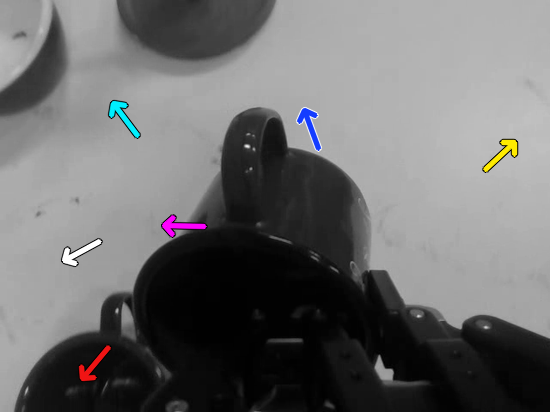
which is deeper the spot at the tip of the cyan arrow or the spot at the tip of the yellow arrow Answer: The spot at the tip of the cyan arrow, I'd say.
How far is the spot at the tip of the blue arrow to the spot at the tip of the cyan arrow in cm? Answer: I'd say 17.3 cm.
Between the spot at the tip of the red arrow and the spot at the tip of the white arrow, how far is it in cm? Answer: Around 11.4 cm, point to point.
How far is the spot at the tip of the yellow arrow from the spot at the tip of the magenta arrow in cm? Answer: About 28.0 cm.
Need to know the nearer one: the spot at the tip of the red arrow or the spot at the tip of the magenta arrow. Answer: Looks like the spot at the tip of the red arrow.
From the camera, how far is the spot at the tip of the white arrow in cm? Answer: Estimated at 43.3 cm.
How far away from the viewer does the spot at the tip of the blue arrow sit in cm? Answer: Looks like 43.4 cm.
